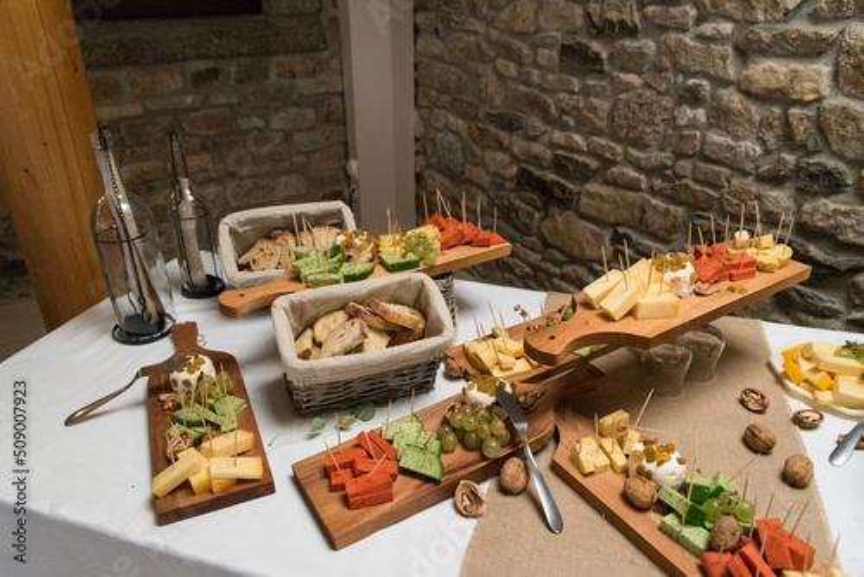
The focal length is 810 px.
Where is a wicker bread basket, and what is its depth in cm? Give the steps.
Pixel: (367, 365)
Edges: (282, 365), (451, 323)
Apparent size = √((451 - 282)² + (365 - 323)²) = 174 px
True size ≈ 22.8 cm
Distance from the camera = focal length · true size / apparent size = 810 · 22.8 / 174 = 106.1 cm
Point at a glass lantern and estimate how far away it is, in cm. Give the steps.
Pixel: (130, 256)
Edges: (99, 130), (151, 341)
Apparent size = √((151 - 99)² + (341 - 130)²) = 217 px
True size ≈ 33.4 cm
Distance from the camera = focal length · true size / apparent size = 810 · 33.4 / 217 = 124.7 cm
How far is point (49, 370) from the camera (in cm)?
118.5
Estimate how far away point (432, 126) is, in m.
2.325
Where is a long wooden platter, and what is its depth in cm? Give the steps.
Pixel: (453, 467)
Edges: (318, 519), (602, 377)
Apparent size = √((602 - 318)² + (519 - 377)²) = 318 px
True size ≈ 37.0 cm
Distance from the camera = focal length · true size / apparent size = 810 · 37.0 / 318 = 94.2 cm
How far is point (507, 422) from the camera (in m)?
1.023
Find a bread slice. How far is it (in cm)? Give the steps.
Pixel: (400, 315)
Edges: (368, 303), (425, 325)
Apparent size = √((425 - 368)² + (325 - 303)²) = 61 px
True size ≈ 8.2 cm
Distance from the camera = focal length · true size / apparent size = 810 · 8.2 / 61 = 108.9 cm
